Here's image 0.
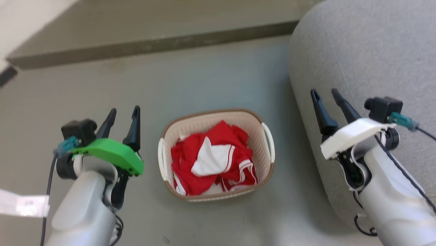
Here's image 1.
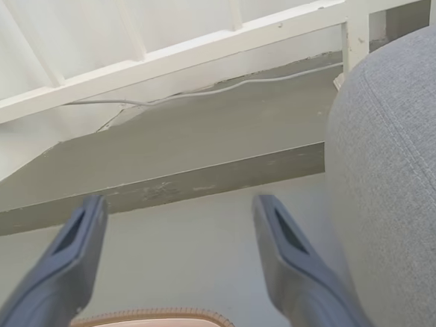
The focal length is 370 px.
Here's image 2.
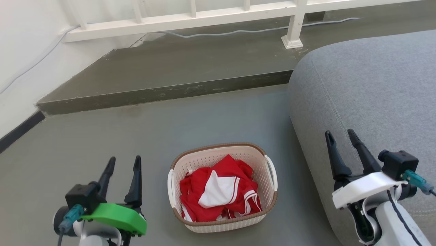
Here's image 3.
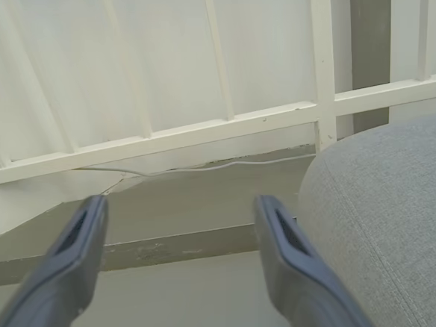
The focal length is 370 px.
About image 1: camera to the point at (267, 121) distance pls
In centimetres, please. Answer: 76cm
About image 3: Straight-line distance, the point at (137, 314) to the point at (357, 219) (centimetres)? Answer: 50cm
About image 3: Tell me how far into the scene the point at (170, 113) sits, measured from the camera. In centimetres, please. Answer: 104cm
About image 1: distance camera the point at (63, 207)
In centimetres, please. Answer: 76cm
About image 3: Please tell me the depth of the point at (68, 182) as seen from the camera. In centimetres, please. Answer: 103cm
